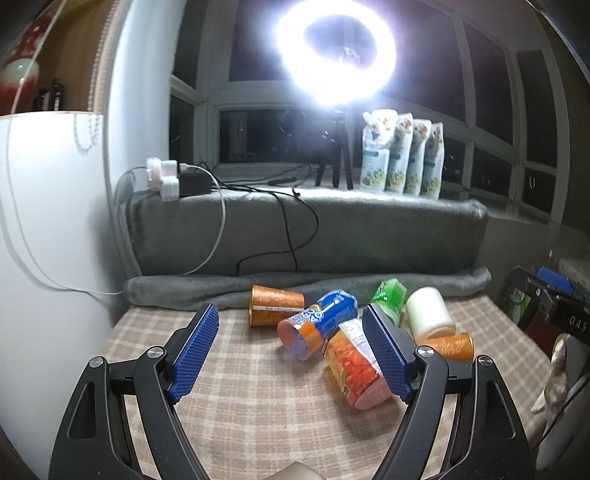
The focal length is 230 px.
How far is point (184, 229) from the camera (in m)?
0.39
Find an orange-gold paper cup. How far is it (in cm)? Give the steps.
Pixel: (271, 305)
Edges: (249, 305), (304, 306)
Size in pixels = √((304 − 249)² + (306 − 305)²) = 55 px
Physical size ≈ 8.5 cm
Distance from the camera = focal length × physical size ÷ size in pixels = 230 × 8.5 ÷ 55 = 35.5 cm
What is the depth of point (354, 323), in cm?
26.7
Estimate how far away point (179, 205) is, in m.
0.37
